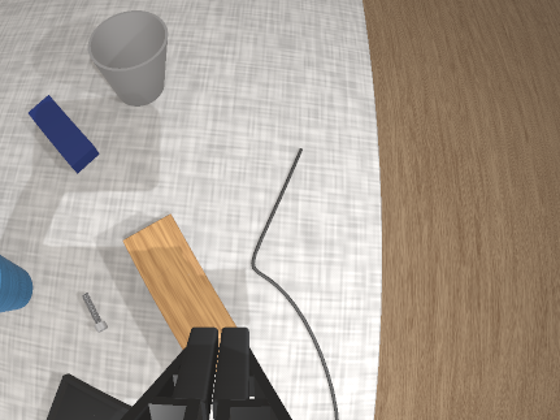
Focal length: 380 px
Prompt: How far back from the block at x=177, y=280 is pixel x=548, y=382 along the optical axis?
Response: About 31.3 in

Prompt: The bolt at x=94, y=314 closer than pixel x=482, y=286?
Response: Yes

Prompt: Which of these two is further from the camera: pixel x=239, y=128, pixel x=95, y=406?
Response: Pixel x=239, y=128

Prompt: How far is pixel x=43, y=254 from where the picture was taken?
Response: About 13.6 in

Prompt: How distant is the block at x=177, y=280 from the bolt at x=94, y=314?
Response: About 3.9 in

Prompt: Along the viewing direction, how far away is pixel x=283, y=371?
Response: About 14.0 in

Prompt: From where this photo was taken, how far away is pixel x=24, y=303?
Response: About 12.5 in

